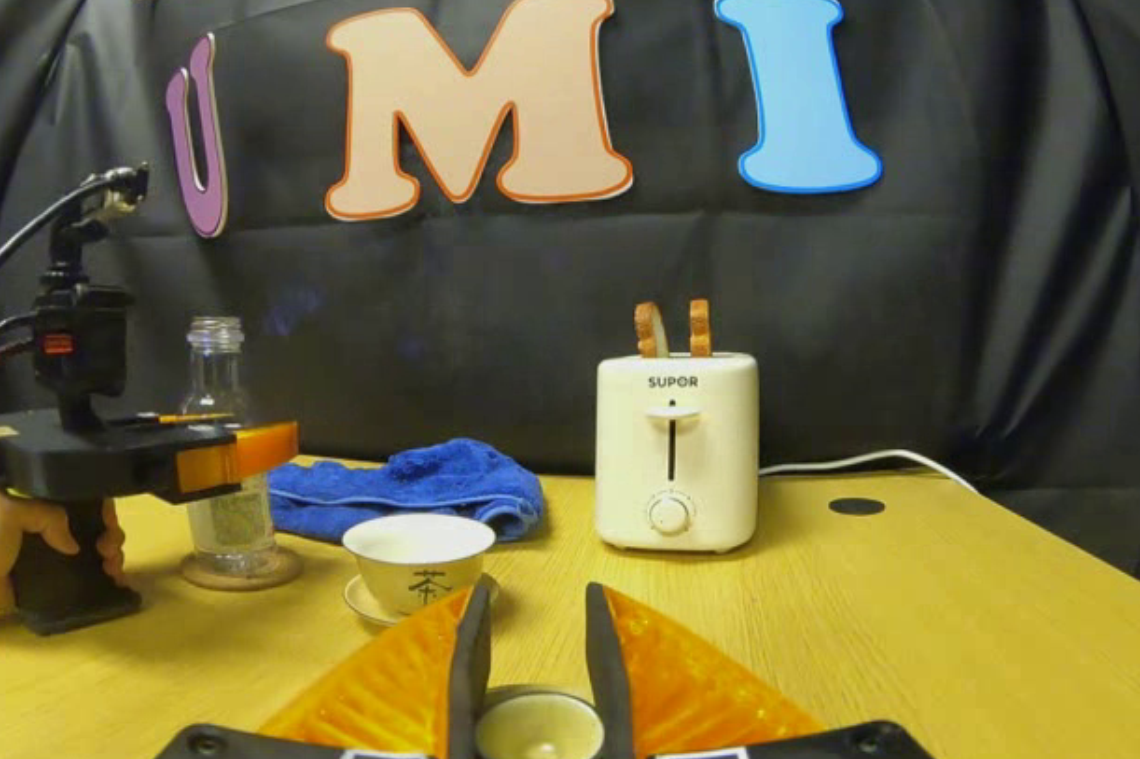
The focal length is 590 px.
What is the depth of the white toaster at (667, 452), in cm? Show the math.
True size ≈ 12.3 cm
Edges: (596, 452), (756, 452)
Apparent size = 756 − 596 = 160 px
Distance = focal length × true size ÷ apparent size = 590 × 12.3 ÷ 160 = 45.4 cm
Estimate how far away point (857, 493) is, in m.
0.544
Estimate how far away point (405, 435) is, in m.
0.758
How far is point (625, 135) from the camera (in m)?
0.636
